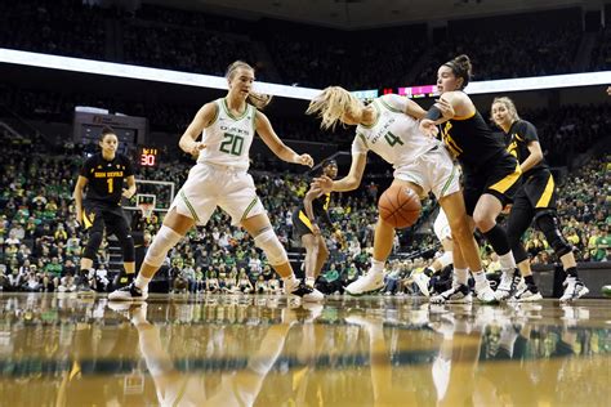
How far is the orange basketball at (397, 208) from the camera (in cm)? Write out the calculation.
Edge pixels: (399, 183), (399, 228)
True size ≈ 30.7 cm
Size in pixels = 228 − 183 = 45 px
Focal length ≈ 620 px
Distance = focal length × true size ÷ size in pixels = 620 × 30.7 ÷ 45 = 423.0 cm
